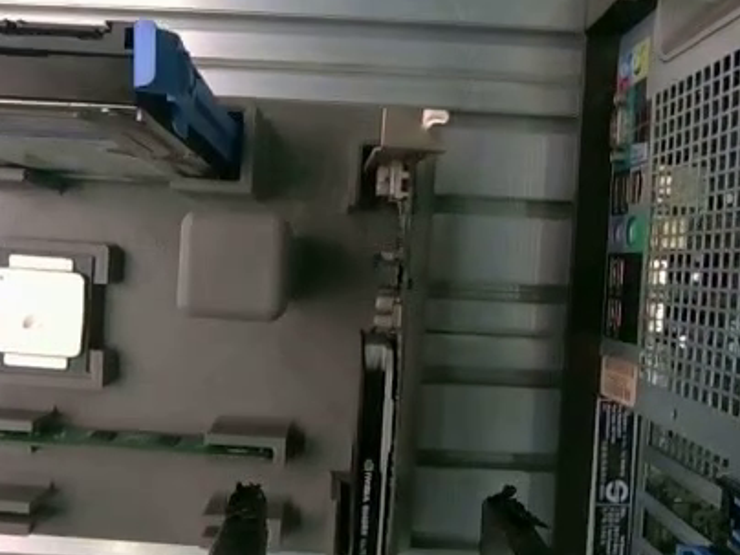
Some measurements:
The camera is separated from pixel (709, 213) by 0.238 m.
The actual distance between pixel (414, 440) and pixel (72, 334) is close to 0.163 m.
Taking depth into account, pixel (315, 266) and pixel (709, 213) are 0.166 m apart.
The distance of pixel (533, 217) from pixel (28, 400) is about 0.250 m.
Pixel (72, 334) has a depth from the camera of 0.313 m.
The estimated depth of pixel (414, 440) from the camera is 0.340 m.
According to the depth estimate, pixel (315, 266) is 0.333 m from the camera.
